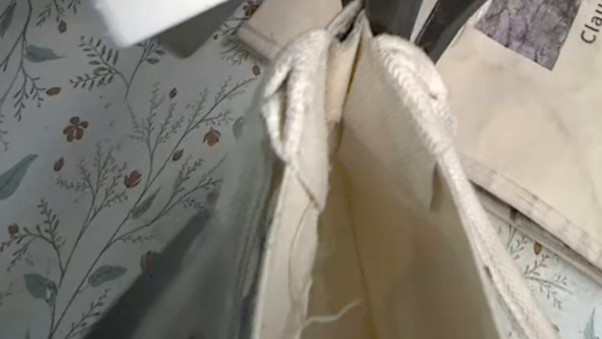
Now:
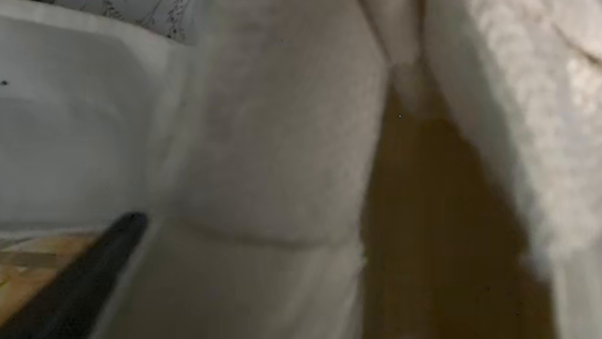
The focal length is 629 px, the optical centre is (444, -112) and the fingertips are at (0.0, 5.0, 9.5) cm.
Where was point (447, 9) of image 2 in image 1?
[368, 98]
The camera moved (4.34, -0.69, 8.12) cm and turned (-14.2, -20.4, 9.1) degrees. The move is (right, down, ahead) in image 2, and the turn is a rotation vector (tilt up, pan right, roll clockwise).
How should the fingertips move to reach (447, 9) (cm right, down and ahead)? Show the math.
In image 1: (368, 98)
Lens distortion: small
Corrected for the turn = (368, 98) rotated by (14.2, 20.4, -9.1) degrees = (615, -71)
Shift in x = 615 - 447 = 168 px
Pixels from centre = 615 - 444 = 171 px
Depth = (focal length * move right - pixels from centre * move ahead) / shift = (629 * 4.34 - 171 * 8.12) / 168 = (2729.86 - 1388.52) / 168 = 1341.34 / 168 = 8.0 cm
Right of the camera = (x - centre x) * depth / focal length = (447 - 444) * 8.0 / 629 = 0.0 cm
Down from the camera = (y - centre y) * depth / focal length = (9 - (-112)) * 8.0 / 629 = 1.5 cm
From the fingertips = (right, down, depth) - fingertips = (0.0, 1.5, 8.0) - (0.0, 5.0, 9.5) = (0.0, -3.5, -1.5) cm
Between the fingers? no
